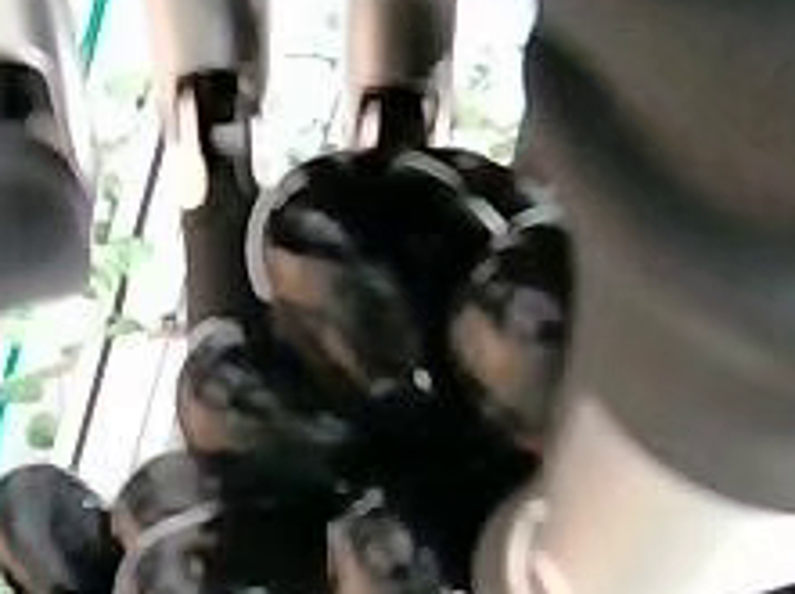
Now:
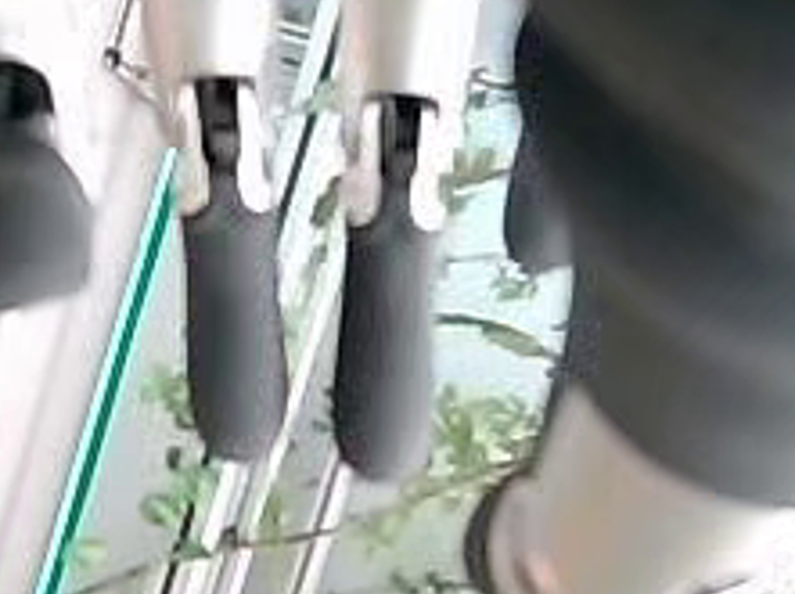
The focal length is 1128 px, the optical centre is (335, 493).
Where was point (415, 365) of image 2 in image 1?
moved
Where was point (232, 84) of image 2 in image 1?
on the gripper
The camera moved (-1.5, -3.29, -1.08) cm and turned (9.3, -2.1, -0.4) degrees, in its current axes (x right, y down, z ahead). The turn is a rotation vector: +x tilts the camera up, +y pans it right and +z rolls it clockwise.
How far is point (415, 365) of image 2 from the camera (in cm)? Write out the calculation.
In image 1: it moved, so can't triangulate
Depth by eye ≈ 17.4 cm
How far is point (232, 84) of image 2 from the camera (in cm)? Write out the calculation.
In image 1: it moves with the camera, so can't triangulate
Depth by eye ≈ 15.5 cm
